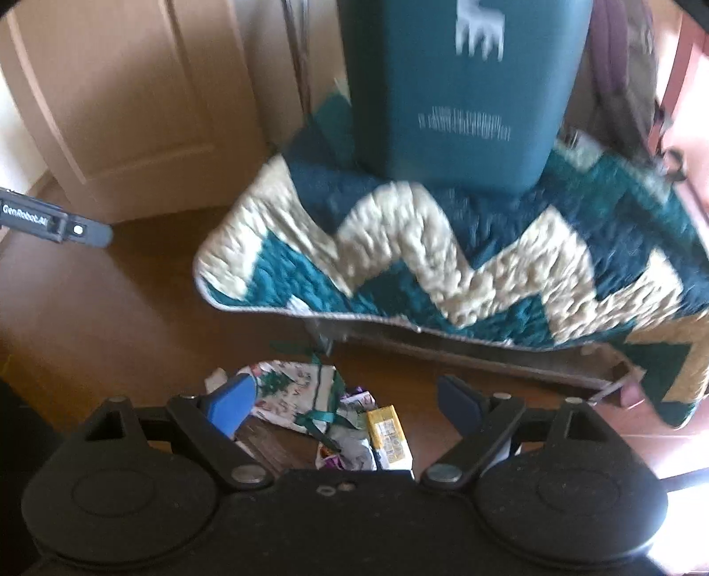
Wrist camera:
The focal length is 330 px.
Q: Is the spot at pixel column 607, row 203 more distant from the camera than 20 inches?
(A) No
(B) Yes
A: (A)
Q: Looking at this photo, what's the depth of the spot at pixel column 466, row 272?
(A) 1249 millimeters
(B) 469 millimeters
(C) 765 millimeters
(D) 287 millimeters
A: (D)
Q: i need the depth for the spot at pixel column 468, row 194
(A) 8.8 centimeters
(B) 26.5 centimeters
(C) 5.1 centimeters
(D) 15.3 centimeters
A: (B)
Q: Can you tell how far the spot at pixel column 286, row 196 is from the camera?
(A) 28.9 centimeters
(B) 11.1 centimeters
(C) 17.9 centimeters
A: (A)
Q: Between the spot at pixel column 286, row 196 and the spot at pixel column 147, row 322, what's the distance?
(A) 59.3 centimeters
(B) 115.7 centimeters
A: (A)
